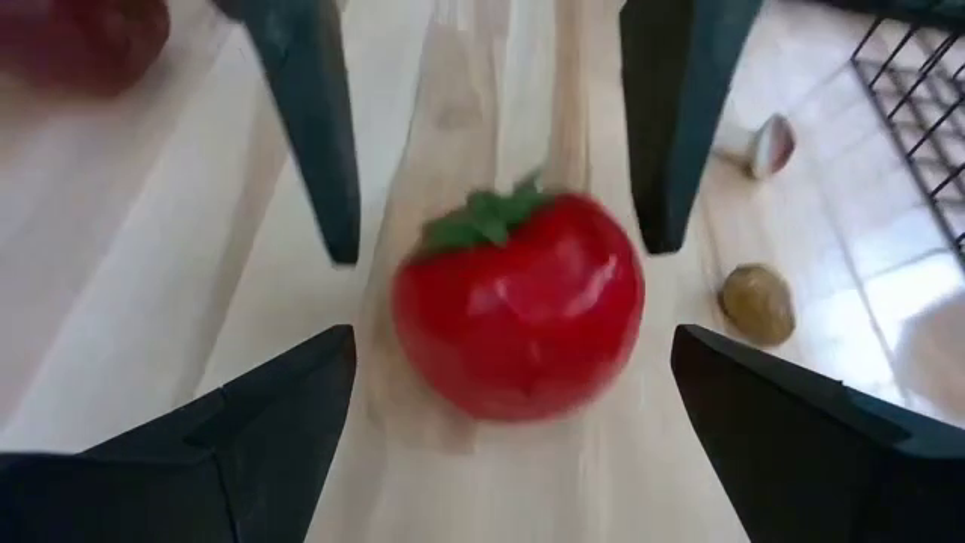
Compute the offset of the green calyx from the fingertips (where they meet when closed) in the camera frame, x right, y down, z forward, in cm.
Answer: (-1.1, -2.9, 0.7)
